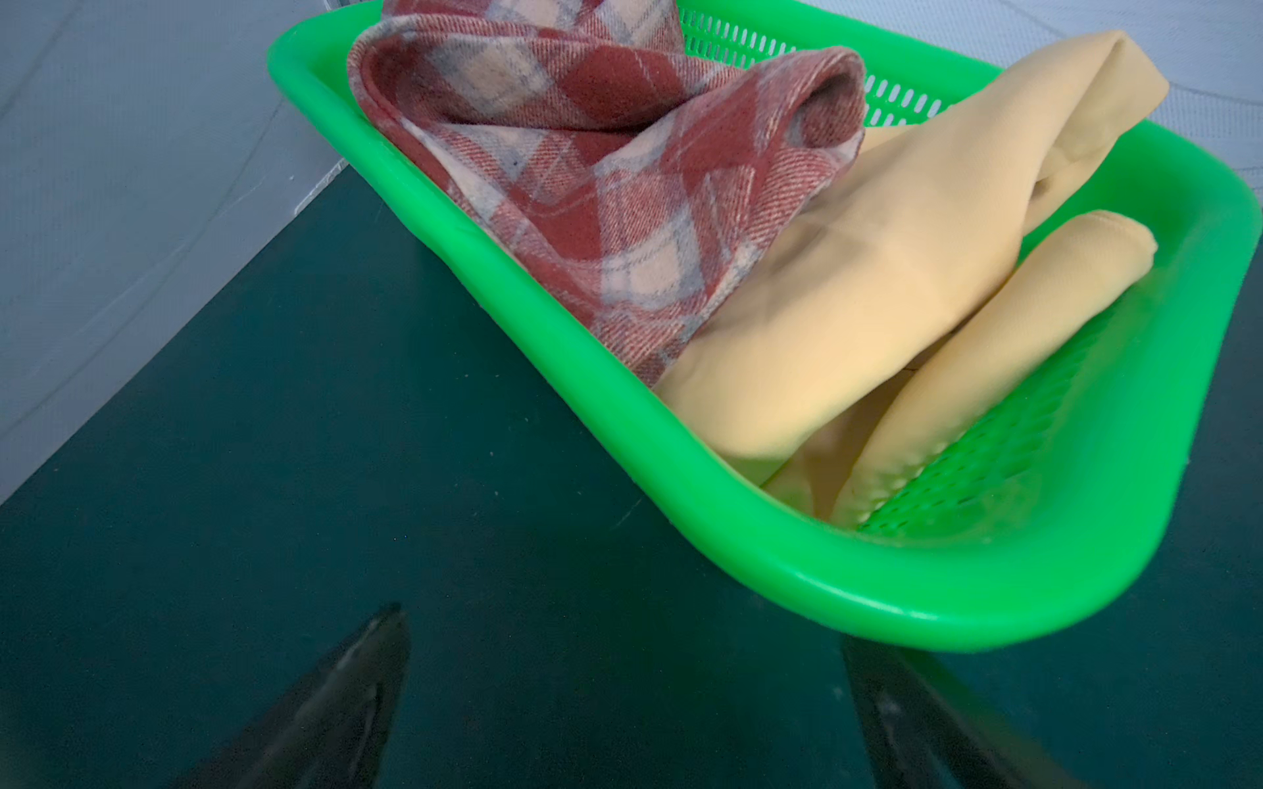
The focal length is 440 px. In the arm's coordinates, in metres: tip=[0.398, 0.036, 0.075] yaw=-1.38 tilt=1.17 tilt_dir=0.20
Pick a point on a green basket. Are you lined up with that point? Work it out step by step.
Green basket: pixel (1019, 535)
Spot straight below the gripper: (628, 690)
Offset right in the image ≈ 0.072 m
Offset up in the image ≈ 0.009 m
Image right, in the arm's axes = (cos(yaw), sin(yaw)) = (cos(-1.38), sin(-1.38)) = (0.190, -0.982)
Image up, in the arm's axes = (-sin(yaw), cos(yaw)) = (0.982, 0.190)
Move = offset right × image right + offset up × image up = 0.072 × (0.190, -0.982) + 0.009 × (0.982, 0.190) = (0.023, -0.069) m
Goal = tip + move = (0.398, 0.036) + (0.023, -0.069) = (0.421, -0.033) m
Length of the move = √(0.023² + (-0.069)²) = 0.073 m
Lined up (within 0.02 m)? 0.073 ≥ 0.02, so no
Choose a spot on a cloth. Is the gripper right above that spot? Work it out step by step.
Cloth: pixel (633, 160)
Spot straight below the gripper: (628, 690)
Offset right in the image ≈ 0.008 m
Offset up in the image ≈ 0.194 m
Image right, in the arm's axes = (cos(yaw), sin(yaw)) = (cos(-1.38), sin(-1.38)) = (0.190, -0.982)
Image up, in the arm's axes = (-sin(yaw), cos(yaw)) = (0.982, 0.190)
Move = offset right × image right + offset up × image up = 0.008 × (0.190, -0.982) + 0.194 × (0.982, 0.190) = (0.192, 0.029) m
Goal = tip + move = (0.398, 0.036) + (0.192, 0.029) = (0.590, 0.065) m
Length of the move = √(0.192² + 0.029²) = 0.194 m
Lined up (within 0.02 m)? 0.194 ≥ 0.02, so no
